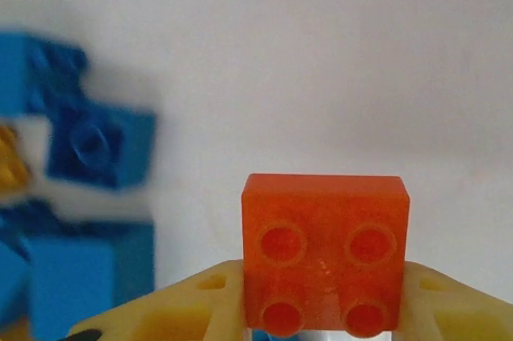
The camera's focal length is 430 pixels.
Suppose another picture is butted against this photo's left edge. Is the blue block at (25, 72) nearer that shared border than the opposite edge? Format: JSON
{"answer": "yes"}
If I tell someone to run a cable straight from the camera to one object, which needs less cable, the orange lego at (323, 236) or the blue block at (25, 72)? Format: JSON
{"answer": "the orange lego"}
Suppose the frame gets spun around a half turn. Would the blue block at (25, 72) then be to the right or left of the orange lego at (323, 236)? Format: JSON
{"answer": "right"}
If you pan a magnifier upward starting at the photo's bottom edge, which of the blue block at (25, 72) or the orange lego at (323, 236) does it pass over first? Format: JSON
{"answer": "the orange lego"}
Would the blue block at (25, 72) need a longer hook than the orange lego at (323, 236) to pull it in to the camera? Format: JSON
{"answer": "yes"}
